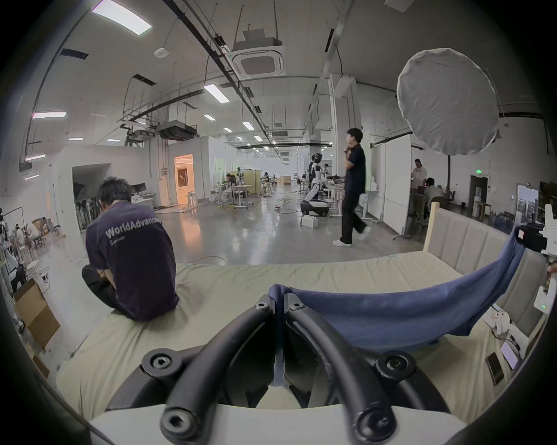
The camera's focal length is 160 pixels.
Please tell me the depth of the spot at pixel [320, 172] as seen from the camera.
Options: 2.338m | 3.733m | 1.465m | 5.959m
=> 3.733m
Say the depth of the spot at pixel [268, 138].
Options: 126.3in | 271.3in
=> 271.3in
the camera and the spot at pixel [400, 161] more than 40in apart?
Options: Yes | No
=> Yes
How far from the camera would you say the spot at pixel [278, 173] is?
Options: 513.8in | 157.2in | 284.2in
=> 284.2in
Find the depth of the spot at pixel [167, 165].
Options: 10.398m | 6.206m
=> 6.206m
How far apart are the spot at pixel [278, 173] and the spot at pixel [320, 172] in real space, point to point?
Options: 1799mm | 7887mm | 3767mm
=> 3767mm
